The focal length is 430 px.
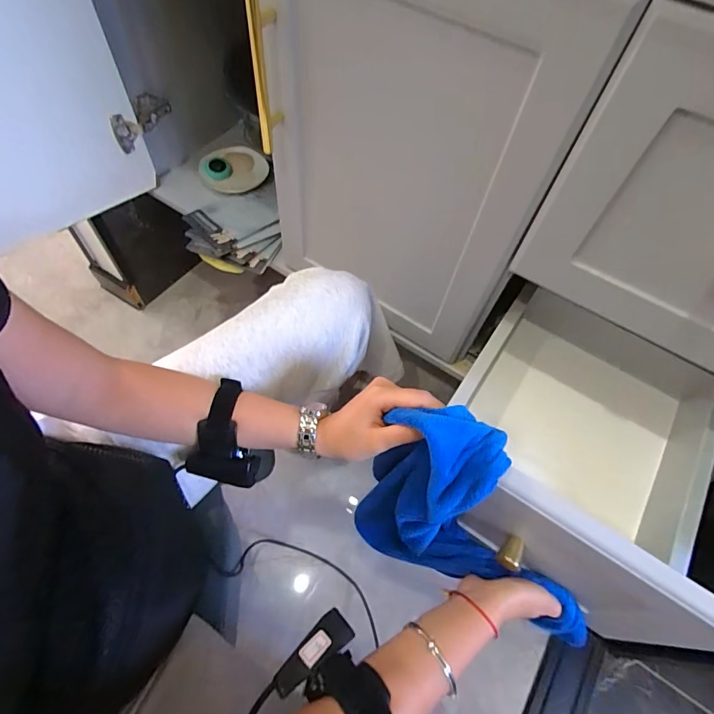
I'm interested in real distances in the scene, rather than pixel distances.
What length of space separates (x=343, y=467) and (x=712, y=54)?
2.461 ft

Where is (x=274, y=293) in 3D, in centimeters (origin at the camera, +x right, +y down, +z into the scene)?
(-9.4, -7.3, 48.9)

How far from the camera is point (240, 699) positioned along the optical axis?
0.360m

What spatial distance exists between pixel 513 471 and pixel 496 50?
32.2 cm

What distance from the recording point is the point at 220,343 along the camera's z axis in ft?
1.503

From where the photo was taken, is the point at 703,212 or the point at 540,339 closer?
the point at 703,212

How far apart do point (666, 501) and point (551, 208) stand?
0.385 meters

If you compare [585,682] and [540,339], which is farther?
[585,682]

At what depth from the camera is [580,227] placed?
373mm

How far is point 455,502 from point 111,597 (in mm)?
279

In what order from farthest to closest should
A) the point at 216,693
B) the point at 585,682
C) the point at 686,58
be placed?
the point at 585,682
the point at 216,693
the point at 686,58

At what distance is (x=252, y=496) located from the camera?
0.809 metres

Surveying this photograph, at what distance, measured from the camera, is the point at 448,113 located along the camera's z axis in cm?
39.6

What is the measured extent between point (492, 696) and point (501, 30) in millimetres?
886

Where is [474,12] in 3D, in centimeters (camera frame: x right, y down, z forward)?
(8.3, -24.3, 30.0)

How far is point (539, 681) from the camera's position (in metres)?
0.708

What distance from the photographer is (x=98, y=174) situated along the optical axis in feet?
2.378

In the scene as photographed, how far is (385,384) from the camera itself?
38.3cm

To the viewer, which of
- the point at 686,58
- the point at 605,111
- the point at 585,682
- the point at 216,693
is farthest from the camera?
the point at 585,682

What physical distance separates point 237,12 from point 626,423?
0.702 m

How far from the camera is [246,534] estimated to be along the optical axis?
0.770 meters

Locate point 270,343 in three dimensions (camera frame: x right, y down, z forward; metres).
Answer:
(-0.093, -0.014, 0.455)
